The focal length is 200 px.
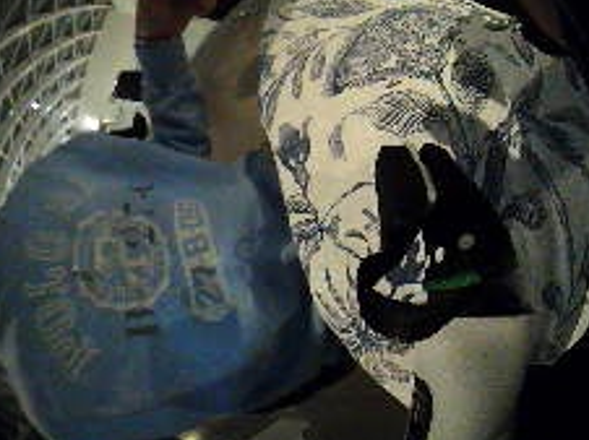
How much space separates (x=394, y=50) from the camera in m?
0.098

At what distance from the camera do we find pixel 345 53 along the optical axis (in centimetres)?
11.9

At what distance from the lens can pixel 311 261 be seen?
0.128 m

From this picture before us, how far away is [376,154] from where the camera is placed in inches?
4.20

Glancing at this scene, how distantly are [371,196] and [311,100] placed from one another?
3.43 inches

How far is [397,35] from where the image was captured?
95 millimetres

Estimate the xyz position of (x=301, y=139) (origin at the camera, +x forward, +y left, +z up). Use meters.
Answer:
(0.139, -0.006, 0.058)

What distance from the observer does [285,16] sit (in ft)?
0.536

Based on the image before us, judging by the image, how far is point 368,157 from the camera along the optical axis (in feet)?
0.360

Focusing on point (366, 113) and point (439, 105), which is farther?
point (366, 113)

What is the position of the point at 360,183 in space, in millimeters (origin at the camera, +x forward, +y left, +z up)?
(112, -38, 20)

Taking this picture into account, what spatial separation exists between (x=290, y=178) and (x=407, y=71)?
107mm

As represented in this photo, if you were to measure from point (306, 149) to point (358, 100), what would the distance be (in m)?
0.049

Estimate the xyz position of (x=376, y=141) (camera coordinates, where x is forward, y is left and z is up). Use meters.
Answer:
(0.107, -0.048, 0.044)

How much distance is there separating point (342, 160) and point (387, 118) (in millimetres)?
37

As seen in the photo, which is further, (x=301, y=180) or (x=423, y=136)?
(x=301, y=180)

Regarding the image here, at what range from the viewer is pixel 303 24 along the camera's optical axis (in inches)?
5.75

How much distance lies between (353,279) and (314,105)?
121 mm

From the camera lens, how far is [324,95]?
129 millimetres
